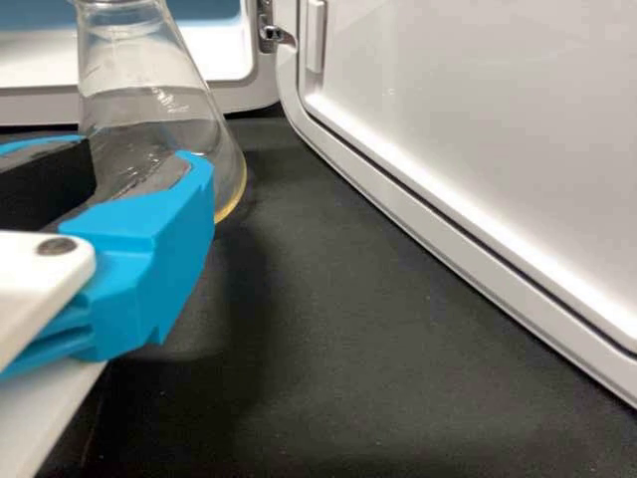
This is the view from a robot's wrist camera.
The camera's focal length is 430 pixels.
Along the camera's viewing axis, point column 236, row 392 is 16.9 cm out.
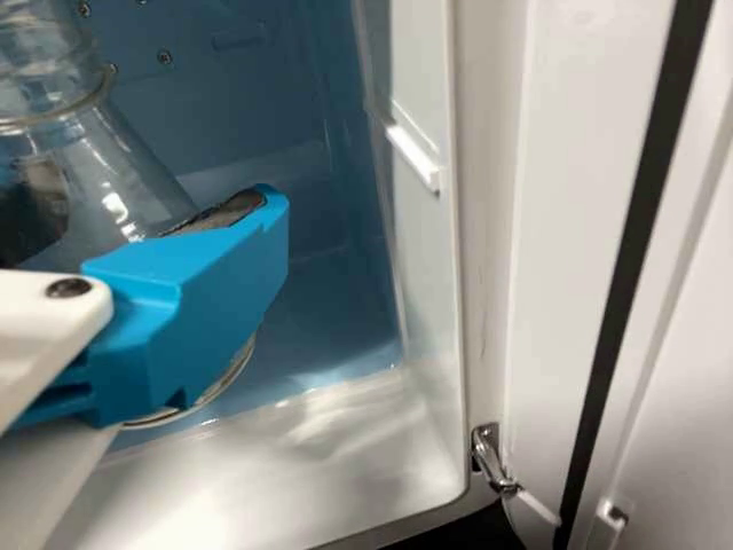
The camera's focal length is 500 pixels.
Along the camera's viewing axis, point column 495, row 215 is 13.1 cm out.
